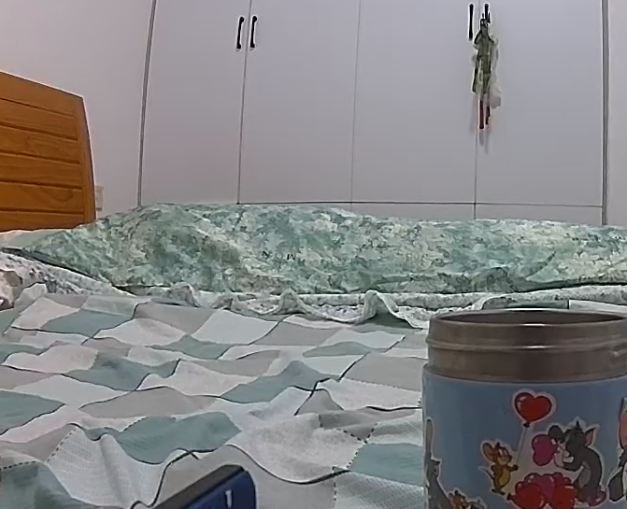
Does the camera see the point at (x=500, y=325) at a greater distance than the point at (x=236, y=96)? no
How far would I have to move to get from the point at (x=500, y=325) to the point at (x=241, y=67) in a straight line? That's roughly 252 cm.
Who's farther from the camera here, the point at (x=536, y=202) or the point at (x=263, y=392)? The more distant is the point at (x=536, y=202).
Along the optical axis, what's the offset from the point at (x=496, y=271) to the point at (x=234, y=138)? About 148 cm further away.
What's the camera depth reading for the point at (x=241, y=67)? Somewhere near 261 cm.
